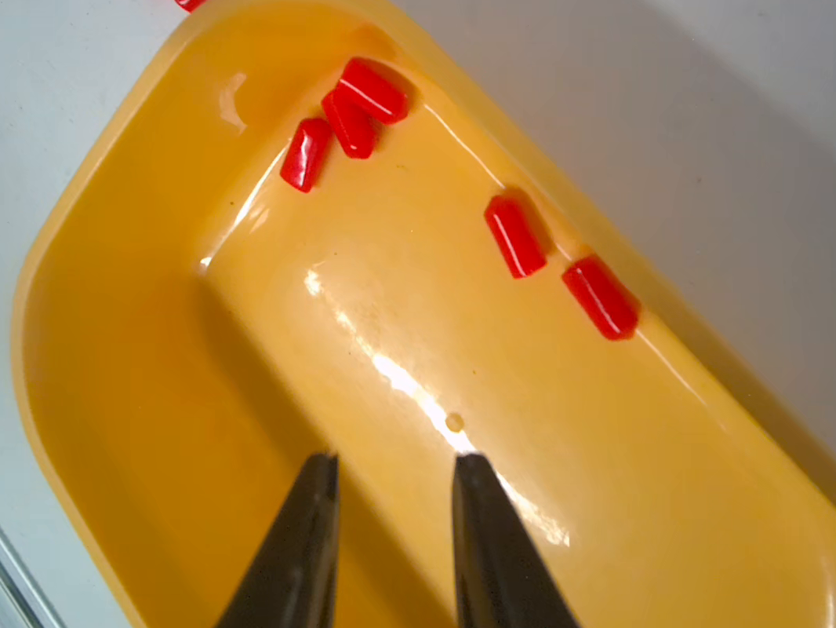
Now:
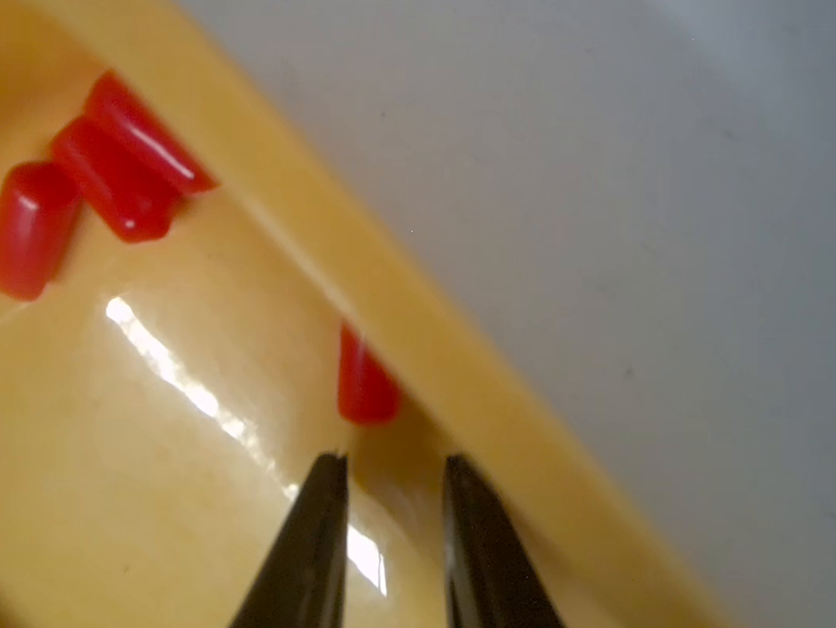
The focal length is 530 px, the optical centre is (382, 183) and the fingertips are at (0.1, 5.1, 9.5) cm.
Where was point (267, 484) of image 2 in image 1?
[429, 304]
